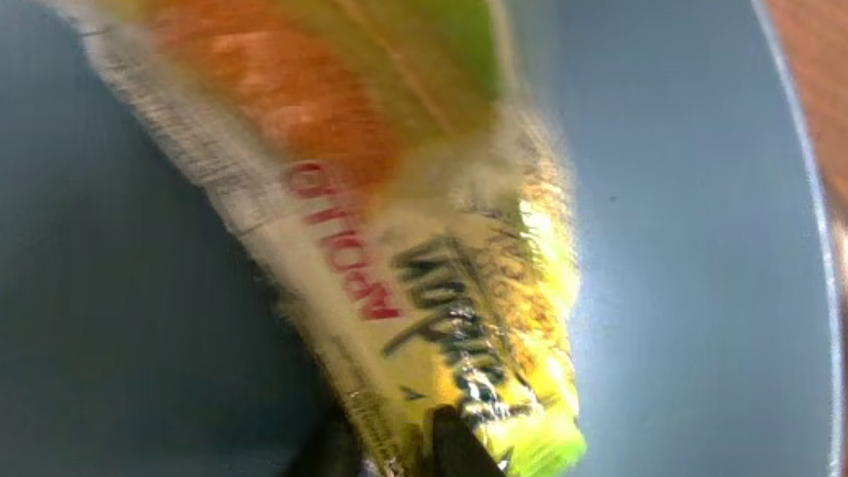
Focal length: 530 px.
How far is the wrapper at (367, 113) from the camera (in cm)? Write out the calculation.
True span ≈ 5.9 cm
Edges: (230, 229), (502, 2)
Apparent span = √((502 - 230)² + (229 - 2)²) = 354 px
Depth = focal length · true span / apparent span = 530 · 5.9 / 354 = 8.8 cm
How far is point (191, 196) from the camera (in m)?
0.090
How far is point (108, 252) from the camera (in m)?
0.084
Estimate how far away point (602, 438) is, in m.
0.109
